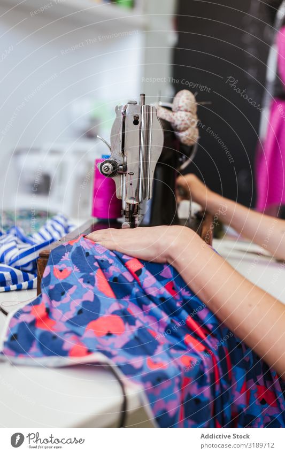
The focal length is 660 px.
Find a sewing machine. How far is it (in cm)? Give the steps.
Location: (141, 176)
Edges: (39, 291), (162, 120)
Span in pixels = sqrt((162 - 39)^2 + (291 - 120)^2) = 211 px
True span ≈ 30.3 cm
Distance = focal length * true span / span in pixels = 660 * 30.3 / 211 = 94.8 cm
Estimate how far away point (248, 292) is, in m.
0.811
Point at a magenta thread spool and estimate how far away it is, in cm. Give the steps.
Location: (105, 197)
Edges: (97, 159), (109, 218)
Span in pixels = sqrt((109 - 97)^2 + (218 - 159)^2) = 60 px
True span ≈ 9.6 cm
Distance = focal length * true span / span in pixels = 660 * 9.6 / 60 = 105.6 cm
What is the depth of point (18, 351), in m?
0.741
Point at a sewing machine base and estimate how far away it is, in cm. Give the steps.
Location: (93, 226)
Edges: (40, 253), (212, 220)
Span in pixels = sqrt((212 - 40)^2 + (253 - 220)^2) = 175 px
True span ≈ 27.5 cm
Distance = focal length * true span / span in pixels = 660 * 27.5 / 175 = 103.7 cm
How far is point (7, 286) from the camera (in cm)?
91.6
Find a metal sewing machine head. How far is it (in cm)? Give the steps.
Location: (133, 156)
Edges: (128, 227), (141, 94)
Span in pixels = sqrt((141 - 128)^2 + (227 - 94)^2) = 134 px
True span ≈ 18.8 cm
Distance = focal length * true span / span in pixels = 660 * 18.8 / 134 = 92.6 cm
